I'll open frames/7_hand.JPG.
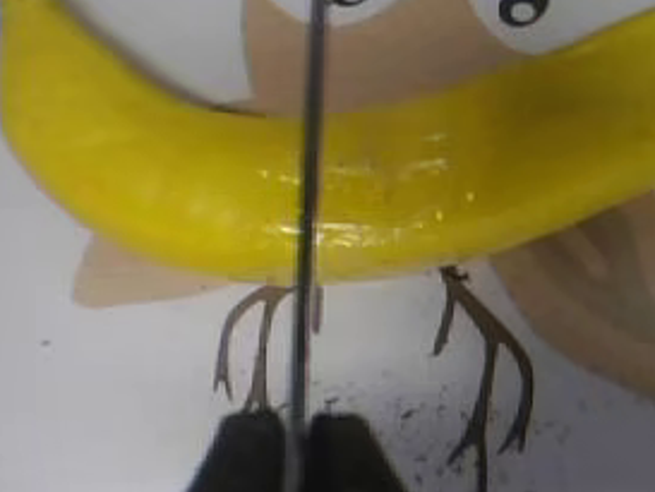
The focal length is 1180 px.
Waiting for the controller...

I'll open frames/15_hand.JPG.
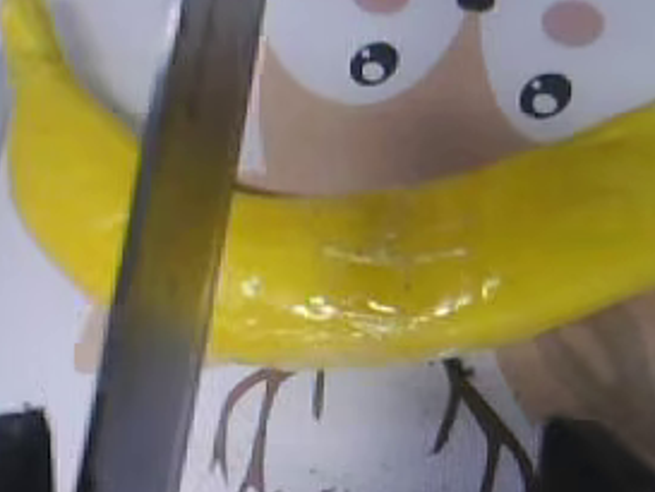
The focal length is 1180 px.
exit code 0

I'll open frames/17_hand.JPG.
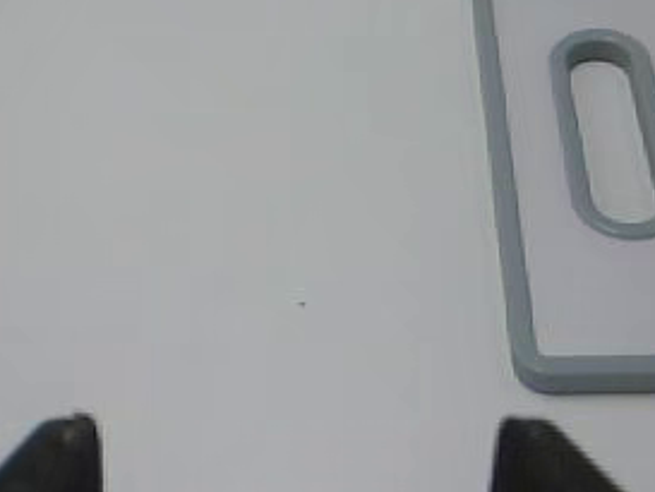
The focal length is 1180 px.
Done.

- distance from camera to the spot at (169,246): 45.1 cm
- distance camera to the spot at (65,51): 53.0 cm
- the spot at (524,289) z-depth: 42.1 cm
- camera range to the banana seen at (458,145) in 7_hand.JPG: 24.1 cm
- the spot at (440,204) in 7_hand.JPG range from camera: 23.9 cm
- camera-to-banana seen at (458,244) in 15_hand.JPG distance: 23.8 cm
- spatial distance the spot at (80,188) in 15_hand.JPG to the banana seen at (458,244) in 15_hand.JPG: 8.8 cm
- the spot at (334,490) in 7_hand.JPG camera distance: 10.1 cm
